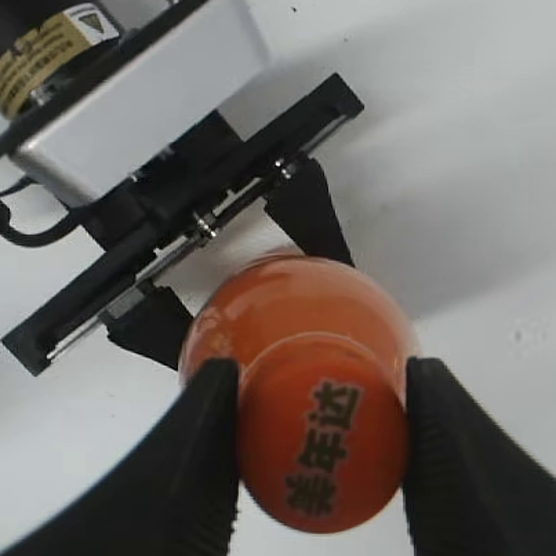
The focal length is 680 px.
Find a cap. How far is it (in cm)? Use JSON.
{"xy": [322, 442], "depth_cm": 10.9}
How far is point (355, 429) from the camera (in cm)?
10.9
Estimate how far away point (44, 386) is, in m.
0.33
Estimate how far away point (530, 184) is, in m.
0.34
